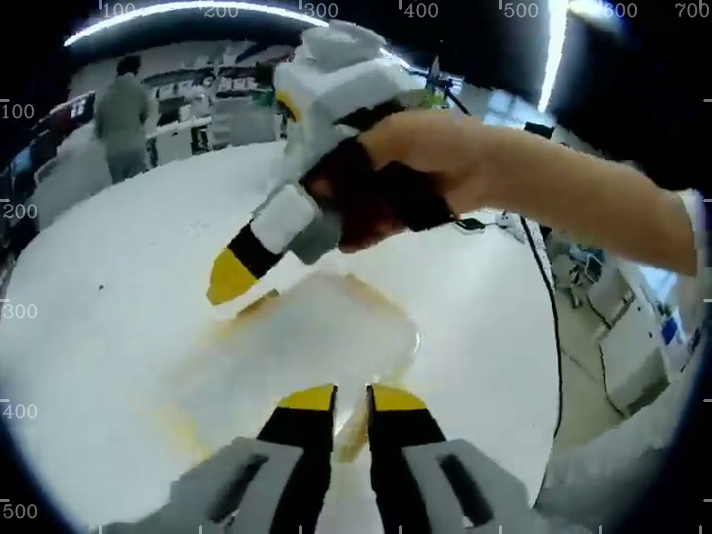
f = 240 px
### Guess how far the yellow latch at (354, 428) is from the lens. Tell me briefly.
17.1 cm or so.

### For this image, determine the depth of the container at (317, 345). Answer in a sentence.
I'd say 23.0 cm.

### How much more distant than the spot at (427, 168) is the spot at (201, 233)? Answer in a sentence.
It's 22.8 cm deeper.

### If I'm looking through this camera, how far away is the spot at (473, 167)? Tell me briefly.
About 10.1 cm.

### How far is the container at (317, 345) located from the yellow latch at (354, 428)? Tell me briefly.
roughly 9.2 cm

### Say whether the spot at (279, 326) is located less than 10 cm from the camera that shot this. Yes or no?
no

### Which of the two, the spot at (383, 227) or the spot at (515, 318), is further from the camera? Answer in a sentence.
The spot at (515, 318) lies farther out.

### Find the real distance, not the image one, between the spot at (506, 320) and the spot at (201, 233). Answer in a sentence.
My estimate is 51.2 cm.

